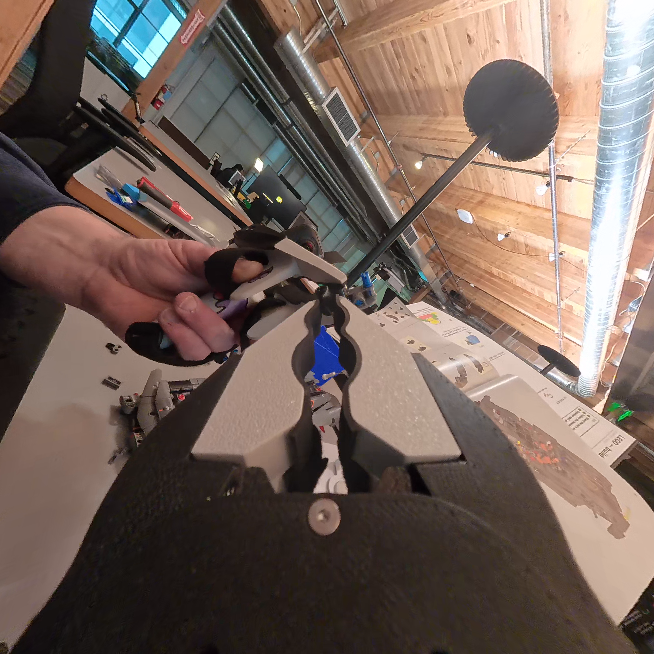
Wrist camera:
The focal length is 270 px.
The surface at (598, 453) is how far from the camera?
approx. 38.0 centimeters
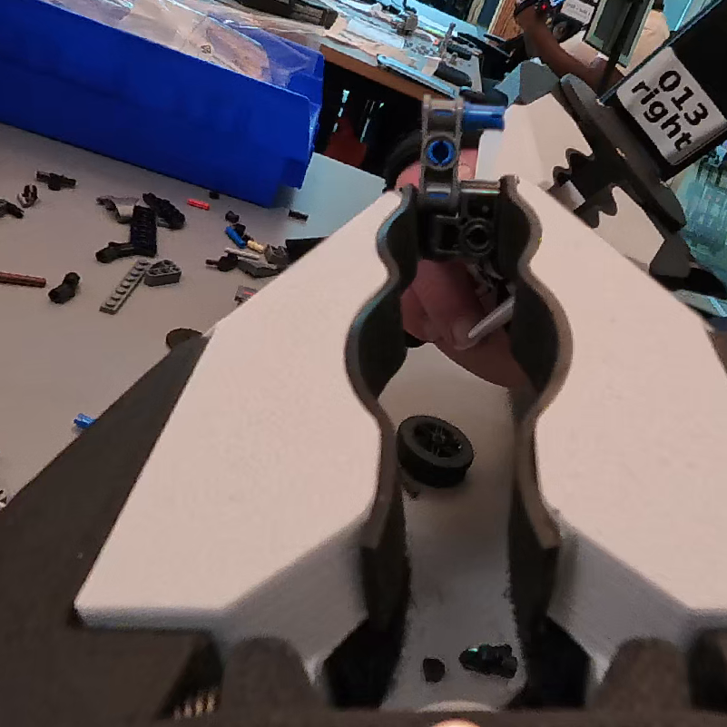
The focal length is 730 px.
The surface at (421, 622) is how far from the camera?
approx. 31.6 centimeters
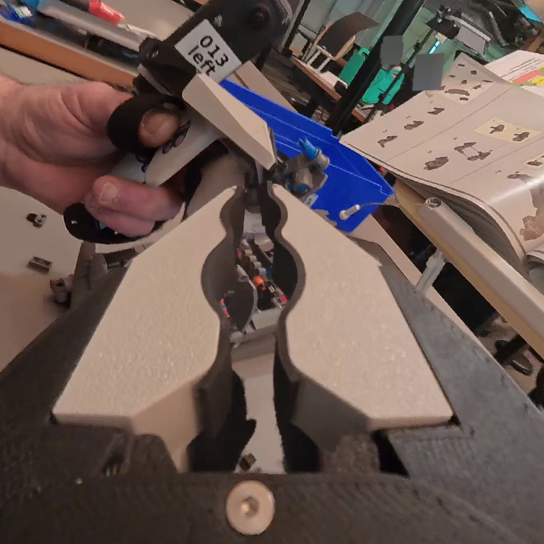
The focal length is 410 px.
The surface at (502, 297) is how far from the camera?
approx. 32.8 centimeters
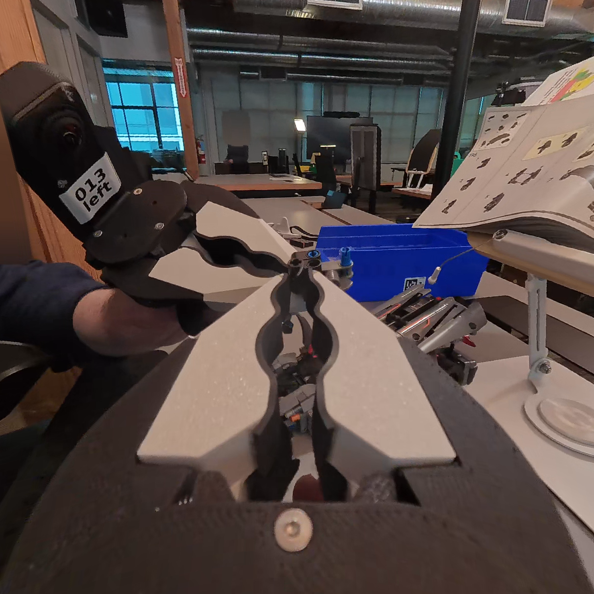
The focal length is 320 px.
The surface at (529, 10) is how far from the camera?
approx. 441.8 centimeters
